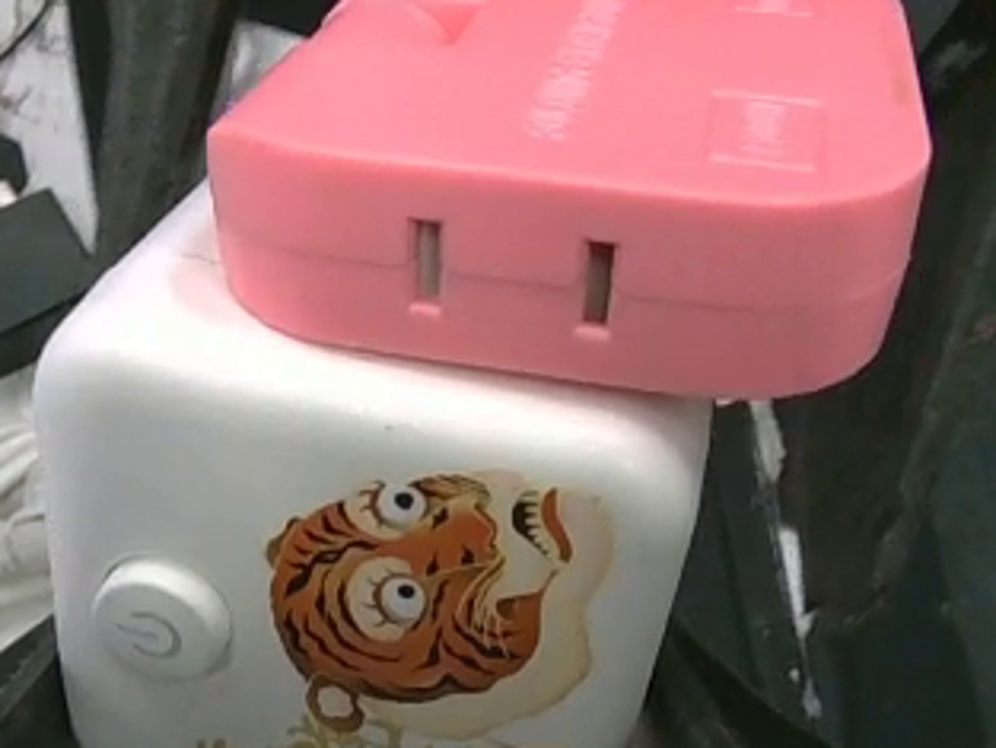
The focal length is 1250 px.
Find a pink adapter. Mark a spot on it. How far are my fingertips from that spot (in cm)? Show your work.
Where the fingertips would meet: pixel (364, 644), depth ≈ 14.9 cm
Pink adapter: pixel (577, 160), depth ≈ 8.8 cm
Ahead = object depth − fingertip depth = 8.8 − 14.9 = -6.1 cm
Right of the fingertips ≈ 1.8 cm
Down from the fingertips ≈ -4.2 cm
Total distance = √(ahead² + right² + down²) = √((-6.1)² + 1.8² + (-4.2)²) = 7.6 cm
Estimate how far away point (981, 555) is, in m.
0.467
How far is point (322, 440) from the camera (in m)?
0.099
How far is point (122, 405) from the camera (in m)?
0.101
